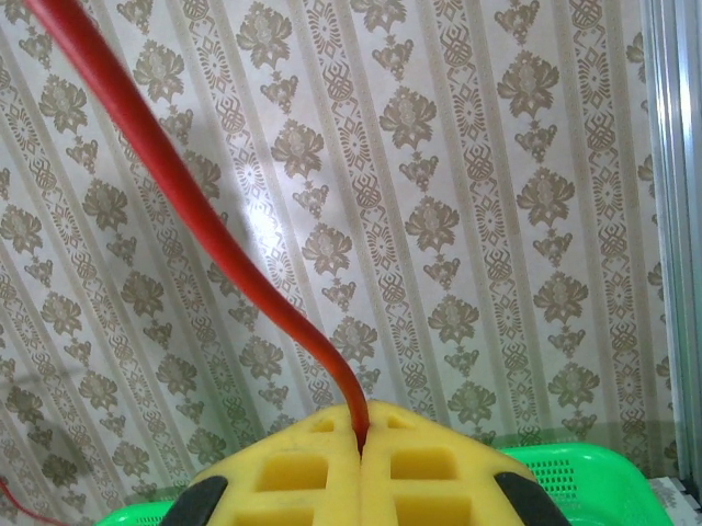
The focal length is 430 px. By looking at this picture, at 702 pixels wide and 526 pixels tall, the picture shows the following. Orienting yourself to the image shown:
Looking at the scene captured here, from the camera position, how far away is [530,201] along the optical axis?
0.53 metres

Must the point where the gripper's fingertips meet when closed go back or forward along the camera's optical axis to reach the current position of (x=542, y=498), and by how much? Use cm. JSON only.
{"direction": "back", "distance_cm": 3.5}

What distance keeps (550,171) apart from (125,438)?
2.476 feet

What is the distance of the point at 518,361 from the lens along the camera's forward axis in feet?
1.93

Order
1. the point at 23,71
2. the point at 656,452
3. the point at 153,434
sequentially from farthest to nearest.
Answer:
1. the point at 153,434
2. the point at 656,452
3. the point at 23,71

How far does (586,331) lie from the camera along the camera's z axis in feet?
1.86

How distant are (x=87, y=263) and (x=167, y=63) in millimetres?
305

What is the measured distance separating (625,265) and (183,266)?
0.59 m

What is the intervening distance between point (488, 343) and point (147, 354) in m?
0.50

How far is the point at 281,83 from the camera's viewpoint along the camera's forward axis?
0.52 m

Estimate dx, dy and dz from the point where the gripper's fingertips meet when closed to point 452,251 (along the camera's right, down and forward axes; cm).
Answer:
(12.6, -5.0, 46.2)

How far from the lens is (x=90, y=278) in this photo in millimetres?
619

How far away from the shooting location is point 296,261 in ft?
1.90

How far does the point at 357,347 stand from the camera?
60.8 cm

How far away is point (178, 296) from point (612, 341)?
0.60 m

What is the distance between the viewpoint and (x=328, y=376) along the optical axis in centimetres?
62.7

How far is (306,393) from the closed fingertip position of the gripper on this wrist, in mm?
573

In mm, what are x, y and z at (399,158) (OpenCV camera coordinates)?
(56, -129, 528)

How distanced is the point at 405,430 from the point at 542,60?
52.1 cm

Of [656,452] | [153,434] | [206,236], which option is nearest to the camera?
[206,236]

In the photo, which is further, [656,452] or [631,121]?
[656,452]

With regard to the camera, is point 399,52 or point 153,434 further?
point 153,434

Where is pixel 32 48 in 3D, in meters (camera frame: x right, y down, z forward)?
(-0.404, -0.269, 0.532)

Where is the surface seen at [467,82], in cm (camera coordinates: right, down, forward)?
(13.2, -20.9, 49.5)

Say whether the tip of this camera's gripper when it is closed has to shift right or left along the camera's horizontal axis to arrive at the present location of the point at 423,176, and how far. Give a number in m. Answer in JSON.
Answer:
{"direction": "right", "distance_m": 0.085}

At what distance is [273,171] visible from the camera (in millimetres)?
548

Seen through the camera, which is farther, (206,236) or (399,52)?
(399,52)
